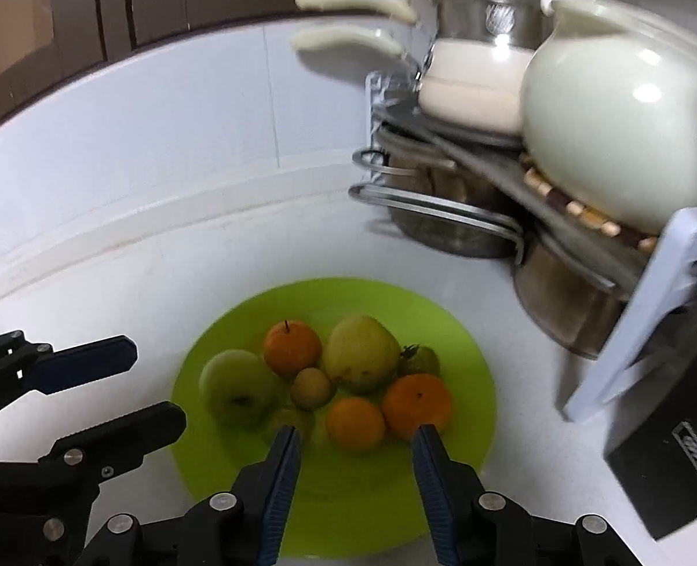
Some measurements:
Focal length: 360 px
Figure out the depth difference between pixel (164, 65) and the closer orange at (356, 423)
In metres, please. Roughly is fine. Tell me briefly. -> Roughly 0.15 metres farther from the camera.
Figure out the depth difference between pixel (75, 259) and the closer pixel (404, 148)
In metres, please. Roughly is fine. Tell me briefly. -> Roughly 0.09 metres farther from the camera.
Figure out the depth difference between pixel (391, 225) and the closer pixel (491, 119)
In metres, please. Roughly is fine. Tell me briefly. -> Roughly 0.15 metres farther from the camera.
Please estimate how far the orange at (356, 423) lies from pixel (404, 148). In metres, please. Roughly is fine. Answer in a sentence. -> The distance is about 0.25 metres.
